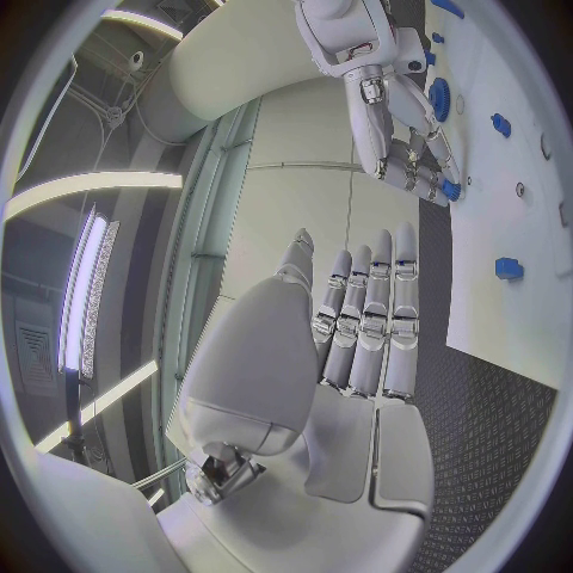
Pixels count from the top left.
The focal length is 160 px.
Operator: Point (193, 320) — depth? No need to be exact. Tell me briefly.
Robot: 208 centimetres from the camera.
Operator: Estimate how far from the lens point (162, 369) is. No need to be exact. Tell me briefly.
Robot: 164 centimetres.
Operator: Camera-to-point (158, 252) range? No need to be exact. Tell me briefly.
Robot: I'd say 154 centimetres.
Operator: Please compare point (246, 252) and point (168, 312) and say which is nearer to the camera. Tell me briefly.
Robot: Point (246, 252) sits closer.
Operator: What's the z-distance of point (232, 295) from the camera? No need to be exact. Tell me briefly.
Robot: I'd say 140 centimetres.
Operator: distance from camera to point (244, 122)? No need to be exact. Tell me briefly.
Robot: That's 198 centimetres.
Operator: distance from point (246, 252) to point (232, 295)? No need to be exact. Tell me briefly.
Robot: About 33 centimetres, straight-line.
